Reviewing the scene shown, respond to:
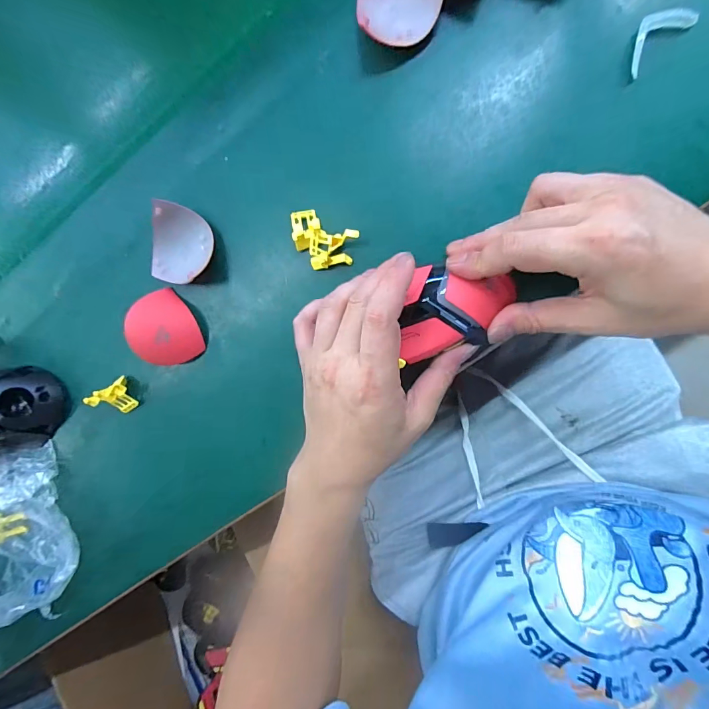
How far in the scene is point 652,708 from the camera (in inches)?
8.21

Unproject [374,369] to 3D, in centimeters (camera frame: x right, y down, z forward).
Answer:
(1.2, 0.9, 23.0)

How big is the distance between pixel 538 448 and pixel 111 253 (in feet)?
1.468

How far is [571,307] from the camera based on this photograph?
0.778 feet

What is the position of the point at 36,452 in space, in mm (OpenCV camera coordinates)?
(-299, 92, 360)

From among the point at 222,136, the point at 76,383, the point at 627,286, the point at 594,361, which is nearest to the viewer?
the point at 627,286

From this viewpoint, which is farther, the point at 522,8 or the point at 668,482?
the point at 668,482

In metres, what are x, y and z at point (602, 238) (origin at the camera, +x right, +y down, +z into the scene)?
(0.128, -0.060, 0.198)

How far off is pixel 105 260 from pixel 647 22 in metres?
0.438

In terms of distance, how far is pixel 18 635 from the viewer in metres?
0.398

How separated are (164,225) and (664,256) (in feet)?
1.080

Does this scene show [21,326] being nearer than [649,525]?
No

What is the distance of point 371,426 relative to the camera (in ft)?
0.796

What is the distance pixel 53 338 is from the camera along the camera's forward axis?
0.351m

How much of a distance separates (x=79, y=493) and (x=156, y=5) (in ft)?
2.739

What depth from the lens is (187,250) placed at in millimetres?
311

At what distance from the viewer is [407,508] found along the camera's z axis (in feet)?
1.400

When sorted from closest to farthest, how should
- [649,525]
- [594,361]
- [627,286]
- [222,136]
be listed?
[627,286], [649,525], [222,136], [594,361]

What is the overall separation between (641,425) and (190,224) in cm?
45.8

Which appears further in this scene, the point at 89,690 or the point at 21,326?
the point at 89,690

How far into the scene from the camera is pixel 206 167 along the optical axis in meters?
0.310

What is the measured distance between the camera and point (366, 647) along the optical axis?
480 millimetres

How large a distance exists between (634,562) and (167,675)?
85.0 cm
